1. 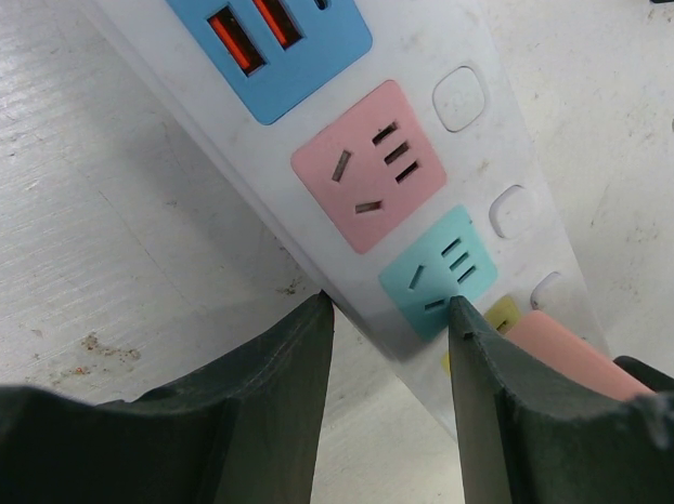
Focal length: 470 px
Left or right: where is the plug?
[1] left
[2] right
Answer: 2
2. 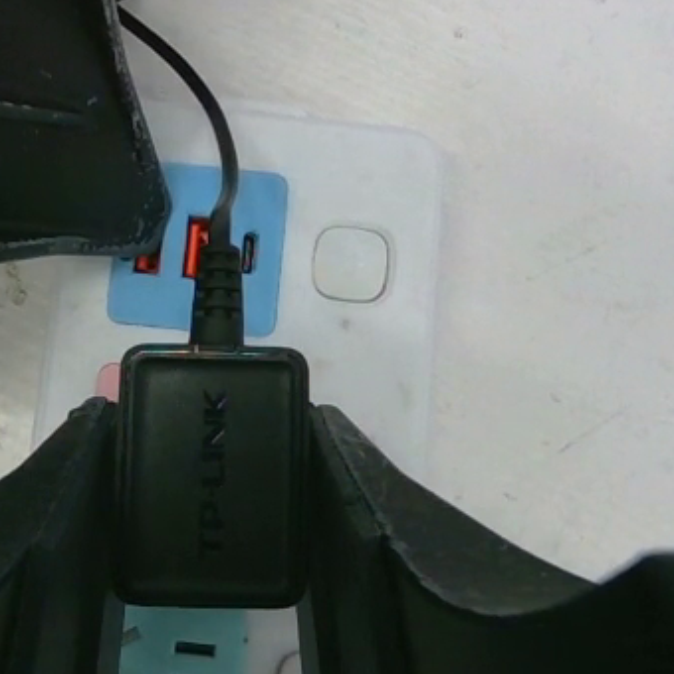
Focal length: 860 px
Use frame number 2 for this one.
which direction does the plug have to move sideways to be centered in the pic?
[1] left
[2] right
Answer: 2
